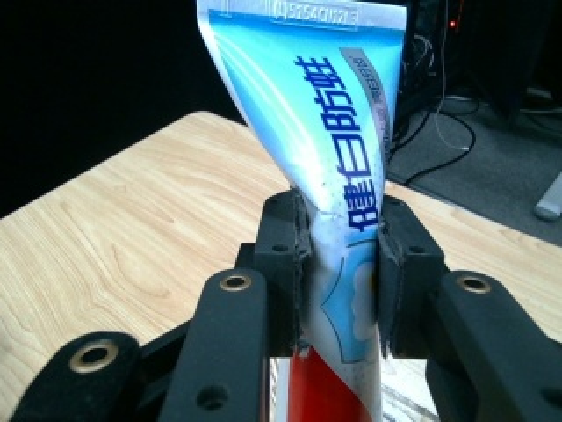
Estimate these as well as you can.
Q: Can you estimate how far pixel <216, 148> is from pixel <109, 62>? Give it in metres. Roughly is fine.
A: It comes to 0.38 m.
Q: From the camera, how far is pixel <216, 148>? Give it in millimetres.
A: Its depth is about 498 mm.
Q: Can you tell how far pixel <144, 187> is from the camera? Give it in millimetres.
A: That's 455 mm.
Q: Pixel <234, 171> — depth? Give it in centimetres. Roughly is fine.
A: 46 cm from the camera.
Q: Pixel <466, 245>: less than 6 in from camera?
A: No.
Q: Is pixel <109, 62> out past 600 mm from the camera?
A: Yes.
